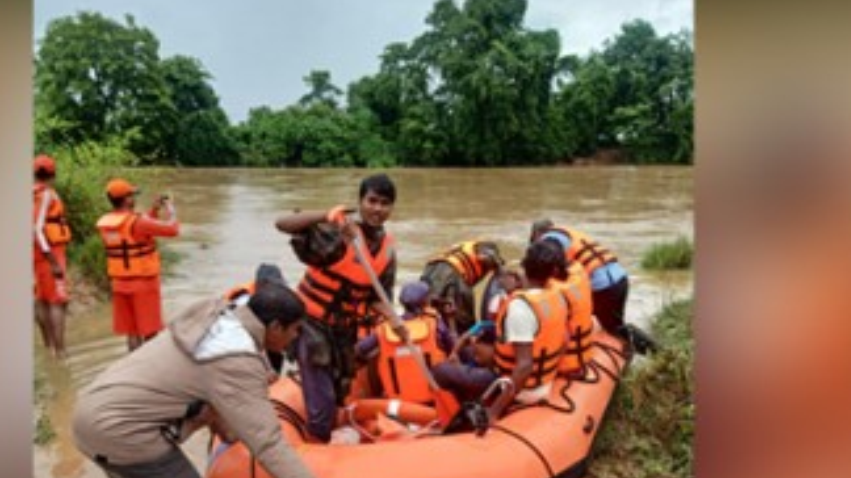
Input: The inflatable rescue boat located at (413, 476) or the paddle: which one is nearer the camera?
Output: Going with the inflatable rescue boat.
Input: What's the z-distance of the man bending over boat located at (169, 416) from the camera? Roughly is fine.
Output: It's about 3.6 m away.
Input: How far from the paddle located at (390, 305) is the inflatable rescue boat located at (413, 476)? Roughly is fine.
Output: The distance is about 1.3 m.
